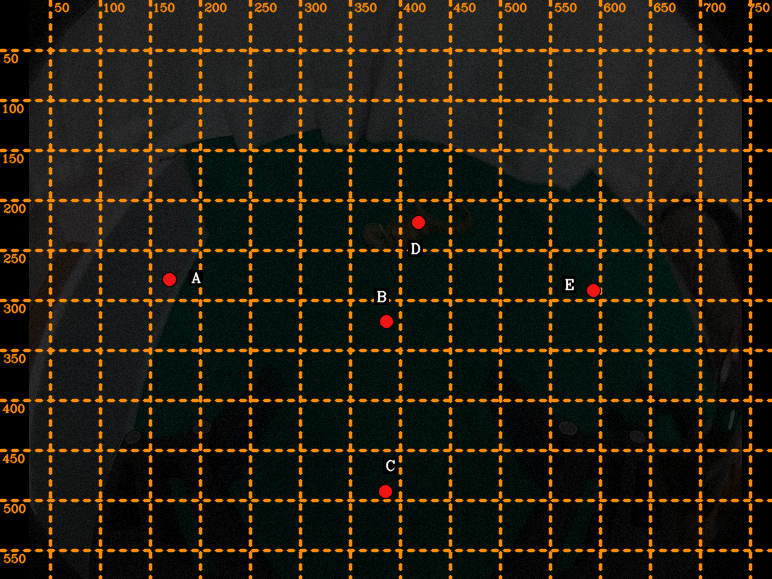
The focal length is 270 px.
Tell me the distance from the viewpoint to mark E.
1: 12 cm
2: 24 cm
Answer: 2
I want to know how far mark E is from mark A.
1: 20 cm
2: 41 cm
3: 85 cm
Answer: 2
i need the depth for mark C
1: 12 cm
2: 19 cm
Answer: 1
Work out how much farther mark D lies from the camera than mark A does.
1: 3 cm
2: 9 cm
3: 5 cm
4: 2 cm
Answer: 2
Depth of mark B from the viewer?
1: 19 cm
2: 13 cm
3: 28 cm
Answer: 1
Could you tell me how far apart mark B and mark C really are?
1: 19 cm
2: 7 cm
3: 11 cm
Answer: 3
